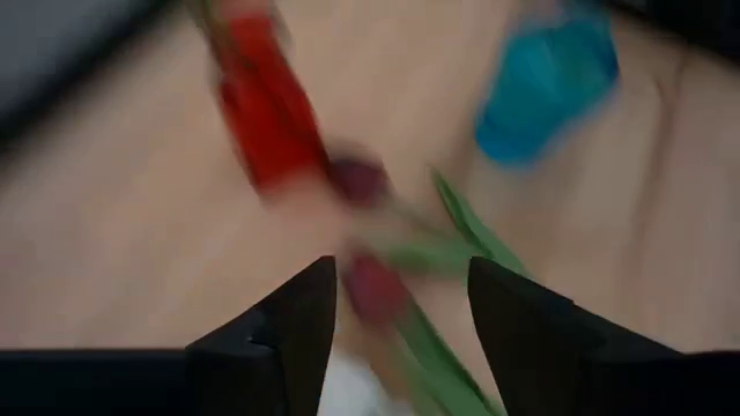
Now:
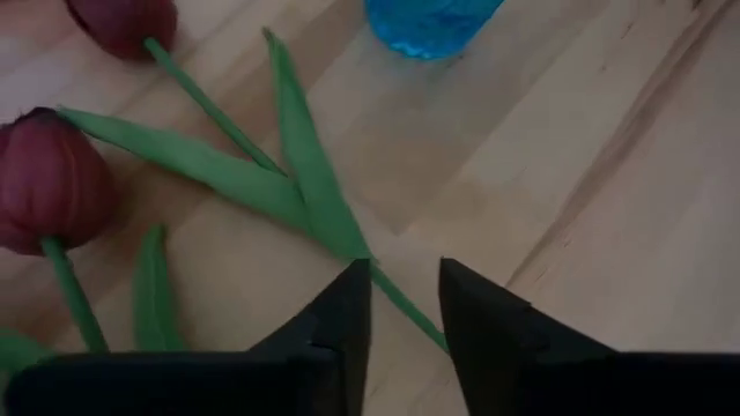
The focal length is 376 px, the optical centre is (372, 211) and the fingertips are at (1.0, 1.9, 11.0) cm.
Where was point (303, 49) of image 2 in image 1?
[453, 175]
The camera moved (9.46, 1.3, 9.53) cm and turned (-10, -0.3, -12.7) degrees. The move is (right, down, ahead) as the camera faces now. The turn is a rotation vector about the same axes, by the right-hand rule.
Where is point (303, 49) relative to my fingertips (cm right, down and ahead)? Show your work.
In image 1: (453, 175)
Lens distortion: small
Corrected for the turn = (453, 175) rotated by (10, 0.3, 12.7) degrees = (471, 127)
Disparity in x = 471 - 303 = 168 px
Pixels from centre = 471 - 372 = 99 px
Depth = (focal length * move right - pixels from centre * move ahead) / disparity = (376 * 9.46 - 99 * 9.53) / 168 = (3556.96 - 943.47) / 168 = 2613.49 / 168 = 15.6 cm
Right of the camera = (x - centre x) * depth / focal length = (303 - 372) * 15.6 / 376 = -2.9 cm
Down from the camera = (y - centre y) * depth / focal length = (49 - 211) * 15.6 / 376 = -6.7 cm
From the fingertips = (right, down, depth) - fingertips = (-2.9, -6.7, 15.6) - (1.0, 1.9, 11.0) = (-3.9, -8.6, 4.6) cm
Between the fingers? no
